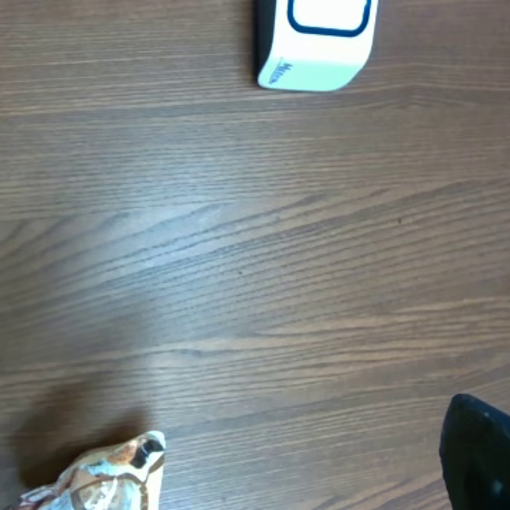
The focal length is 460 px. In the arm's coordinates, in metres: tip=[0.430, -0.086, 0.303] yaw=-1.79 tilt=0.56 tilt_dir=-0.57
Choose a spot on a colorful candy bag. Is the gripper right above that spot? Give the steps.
Colorful candy bag: at (111, 480)
Going straight down, the gripper lands at: (116, 317)
Error right in the picture ≈ -0.004 m
Error up in the picture ≈ -0.118 m
Picture right, in the arm's axes = (cos(yaw), sin(yaw)) = (cos(-1.79), sin(-1.79)) = (-0.217, -0.976)
Picture up, in the arm's axes = (-sin(yaw), cos(yaw)) = (0.976, -0.217)
Move = error right × picture right + error up × picture up = -0.004 × (-0.217, -0.976) + (-0.118) × (0.976, -0.217) = (-0.114, 0.030) m
New position = tip + move = (0.430, -0.086) + (-0.114, 0.030) = (0.316, -0.056) m
Length of the move = √((-0.114)² + 0.030²) = 0.118 m
Lined up (within 0.02 m)? 0.118 ≥ 0.02, so no
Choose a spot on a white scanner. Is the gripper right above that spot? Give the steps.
White scanner: at (315, 33)
Going straight down, the gripper lands at: (116, 317)
Error right in the picture ≈ 0.151 m
Error up in the picture ≈ 0.237 m
Picture right, in the arm's axes = (cos(yaw), sin(yaw)) = (cos(-1.79), sin(-1.79)) = (-0.217, -0.976)
Picture up, in the arm's axes = (-sin(yaw), cos(yaw)) = (0.976, -0.217)
Move = error right × picture right + error up × picture up = 0.151 × (-0.217, -0.976) + 0.237 × (0.976, -0.217) = (0.199, -0.199) m
New position = tip + move = (0.430, -0.086) + (0.199, -0.199) = (0.629, -0.285) m
Length of the move = √(0.199² + (-0.199)²) = 0.281 m
Lined up (within 0.02 m)? 0.281 ≥ 0.02, so no
